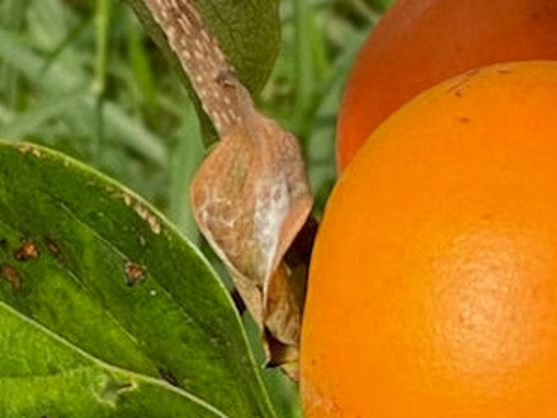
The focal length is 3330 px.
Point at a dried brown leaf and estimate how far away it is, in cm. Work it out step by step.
Location: (257, 218)
Endpoints: (244, 108), (275, 361)
Size in the image = √((275 − 244)² + (361 − 108)²) = 255 px
Actual size ≈ 3.3 cm
Distance = focal length × actual size ÷ size in the image = 3330 × 3.3 ÷ 255 = 43.1 cm
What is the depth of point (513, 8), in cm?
46.8
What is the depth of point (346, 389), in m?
0.419
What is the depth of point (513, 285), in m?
0.411
